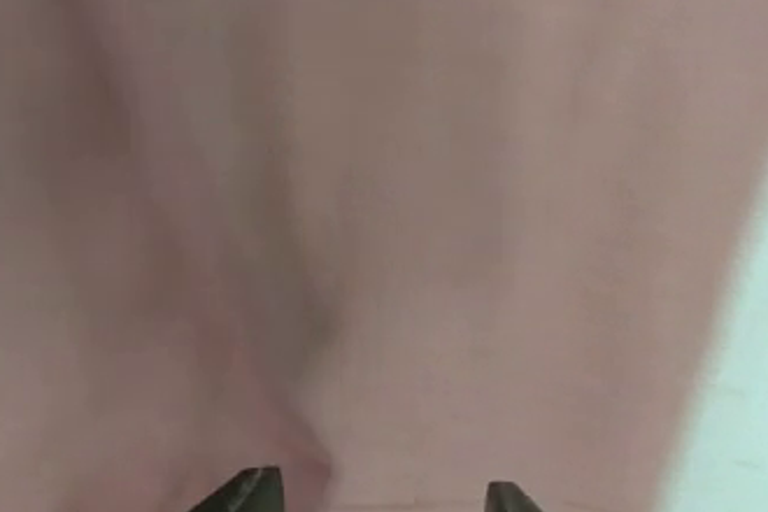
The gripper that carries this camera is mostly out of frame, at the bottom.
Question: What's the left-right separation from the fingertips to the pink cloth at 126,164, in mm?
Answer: left 45 mm

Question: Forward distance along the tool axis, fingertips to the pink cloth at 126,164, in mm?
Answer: roughly 49 mm

